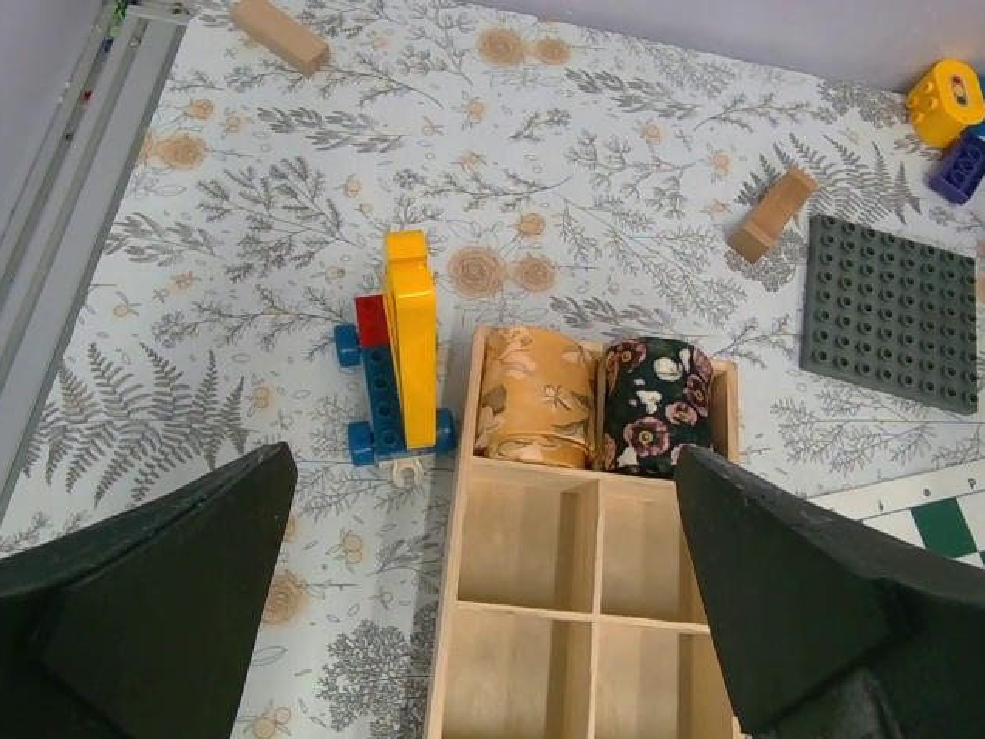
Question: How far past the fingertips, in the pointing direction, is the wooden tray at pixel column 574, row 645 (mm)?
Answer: 42mm

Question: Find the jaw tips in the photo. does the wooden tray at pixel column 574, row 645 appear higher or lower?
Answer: lower

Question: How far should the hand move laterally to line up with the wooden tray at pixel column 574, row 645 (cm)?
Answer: 5.0cm to the right

